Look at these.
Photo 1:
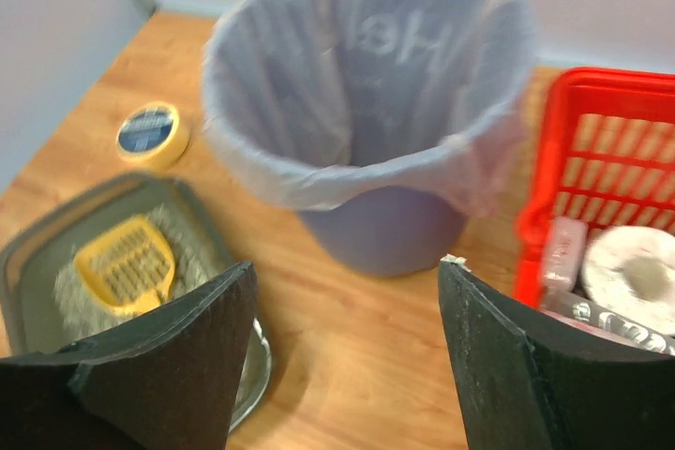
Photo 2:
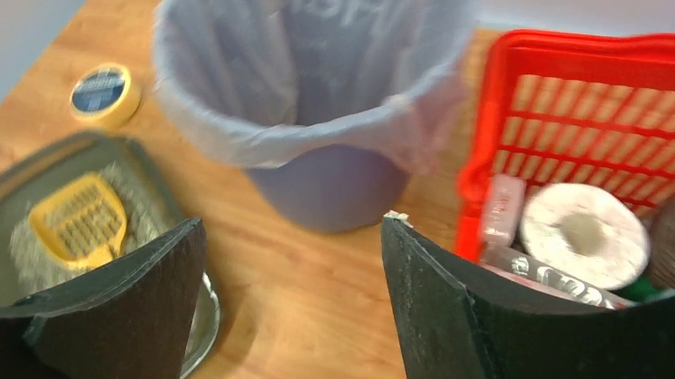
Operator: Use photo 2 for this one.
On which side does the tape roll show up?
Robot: Right.
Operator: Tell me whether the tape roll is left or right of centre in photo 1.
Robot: Right.
